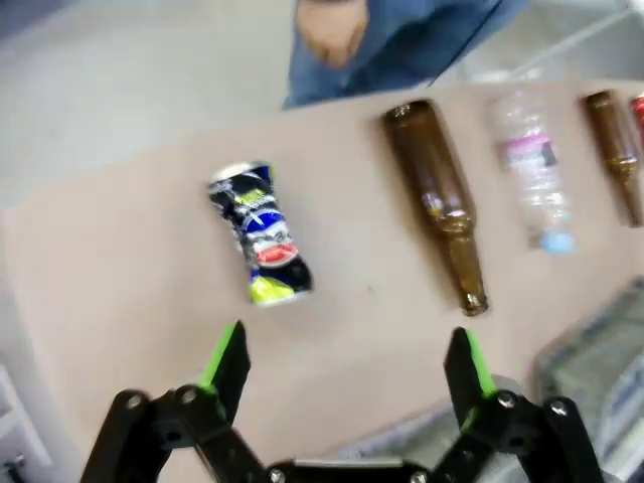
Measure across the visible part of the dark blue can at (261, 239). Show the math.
Real span ~ 11.5 cm
Endpoints: (232, 164), (285, 300)
Span in the image = sqrt((285 - 232)**2 + (300 - 164)**2) = 146 px
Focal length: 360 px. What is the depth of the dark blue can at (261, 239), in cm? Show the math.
Depth = focal length * real span / span in the image = 360 * 11.5 / 146 = 28.4 cm
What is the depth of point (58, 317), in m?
0.251
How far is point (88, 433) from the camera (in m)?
0.249
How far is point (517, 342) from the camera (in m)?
0.372
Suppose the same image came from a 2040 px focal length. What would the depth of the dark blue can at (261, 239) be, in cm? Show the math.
Depth = focal length * real span / span in the image = 2040 * 11.5 / 146 = 160.7 cm
